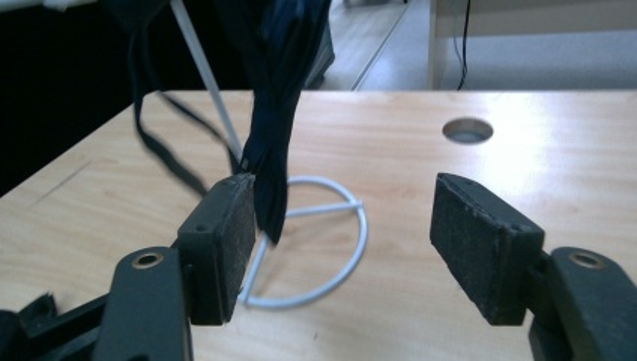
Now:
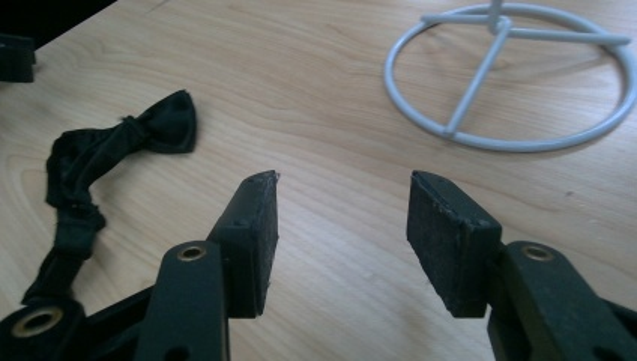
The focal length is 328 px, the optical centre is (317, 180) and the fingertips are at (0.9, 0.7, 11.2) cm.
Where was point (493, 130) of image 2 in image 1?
[277, 289]
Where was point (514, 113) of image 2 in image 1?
[293, 272]
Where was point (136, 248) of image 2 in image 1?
out of view
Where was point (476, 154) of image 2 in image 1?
[265, 314]
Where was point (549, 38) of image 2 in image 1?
[314, 213]
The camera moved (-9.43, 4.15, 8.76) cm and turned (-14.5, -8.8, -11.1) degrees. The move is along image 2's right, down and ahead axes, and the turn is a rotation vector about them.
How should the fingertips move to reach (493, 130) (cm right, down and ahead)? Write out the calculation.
In image 1: (277, 289)
Lens distortion: small
Corrected for the turn = (277, 289) rotated by (14.5, 8.8, 11.1) degrees = (317, 198)
Shift in x = 317 - 493 = -176 px
Pixels from centre = 317 - 317 = 0 px
Depth = (focal length · move right - pixels from centre · move ahead) / shift = (328 · (-9.43) - 0 · 8.76) / (-176) = (-3093.04 - 0) / (-176) = -3093.04 / (-176) = 17.6 cm
Right of the camera = (x - centre x) · depth / focal length = (493 - 317) · 17.6 / 328 = 9.4 cm
Down from the camera = (y - centre y) · depth / focal length = (130 - 180) · 17.6 / 328 = -2.7 cm
From the fingertips = (right, down, depth) - fingertips = (9.4, -2.7, 17.6) - (0.9, 0.7, 11.2) = (8.5, -3.4, 6.4) cm
Between the fingers? no
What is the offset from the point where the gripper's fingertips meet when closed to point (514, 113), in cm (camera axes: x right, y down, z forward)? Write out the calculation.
In image 1: (293, 272)
Lens distortion: small
Corrected for the turn = (293, 272) rotated by (14.5, 8.8, 11.1) degrees = (335, 186)
Shift in x = 335 - 514 = -179 px
Pixels from centre = 335 - 317 = 18 px
Depth = (focal length · move right - pixels from centre · move ahead) / shift = (328 · (-9.43) - 18 · 8.76) / (-179) = (-3093.04 - 157.68) / (-179) = -3250.72 / (-179) = 18.2 cm
Right of the camera = (x - centre x) · depth / focal length = (514 - 317) · 18.2 / 328 = 10.9 cm
Down from the camera = (y - centre y) · depth / focal length = (113 - 180) · 18.2 / 328 = -3.7 cm
From the fingertips = (right, down, depth) - fingertips = (10.9, -3.7, 18.2) - (0.9, 0.7, 11.2) = (10.0, -4.4, 7.0) cm
Between the fingers? no
